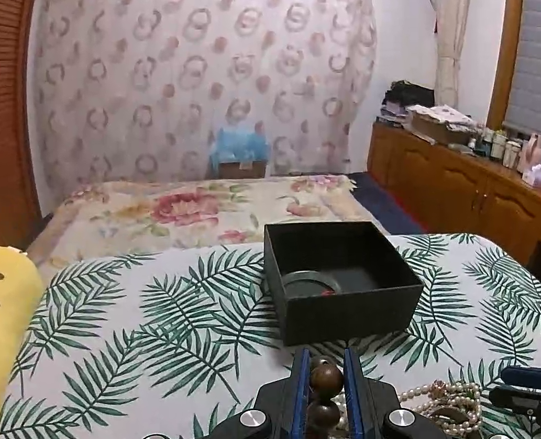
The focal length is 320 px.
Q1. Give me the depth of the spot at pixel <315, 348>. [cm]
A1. 26.5 cm.

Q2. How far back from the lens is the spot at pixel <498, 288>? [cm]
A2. 34.9 cm.

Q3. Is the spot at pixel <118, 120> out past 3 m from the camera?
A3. No.

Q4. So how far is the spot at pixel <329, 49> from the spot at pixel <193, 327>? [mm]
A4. 2171 mm.

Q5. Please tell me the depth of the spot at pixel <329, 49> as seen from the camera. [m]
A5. 1.985 m.

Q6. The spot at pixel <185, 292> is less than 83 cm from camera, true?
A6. Yes.

